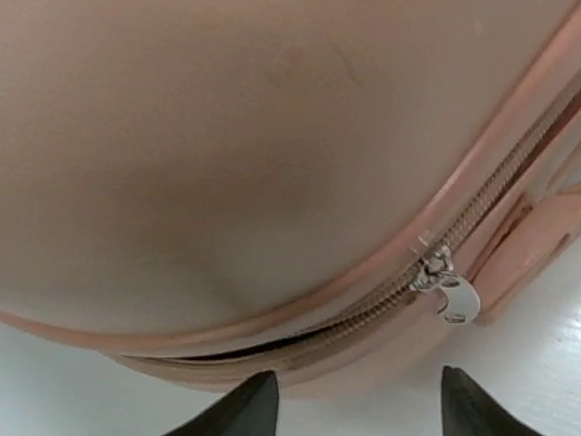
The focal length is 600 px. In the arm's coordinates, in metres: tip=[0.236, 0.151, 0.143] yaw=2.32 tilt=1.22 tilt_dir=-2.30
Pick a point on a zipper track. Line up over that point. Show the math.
Zipper track: pixel (394, 294)
Going straight down, the gripper lands at: (440, 433)
Gap right in the image ≈ 0.005 m (measured parallel to the ground, though from here the point appears left of the landing spot)
Gap up in the image ≈ 0.028 m
Image right, in the arm's axes = (cos(yaw), sin(yaw)) = (cos(2.32), sin(2.32)) = (-0.681, 0.732)
Image up, in the arm's axes = (-sin(yaw), cos(yaw)) = (-0.732, -0.681)
Move = gap right · image right + gap up · image up = 0.005 · (-0.681, 0.732) + 0.028 · (-0.732, -0.681) = (-0.024, -0.015) m
Goal = tip + move = (0.236, 0.151) + (-0.024, -0.015) = (0.212, 0.136) m
Distance to move = √((-0.024)² + (-0.015)²) = 0.028 m
Lined up before moving (within 0.02 m)? 0.028 ≥ 0.02, so no
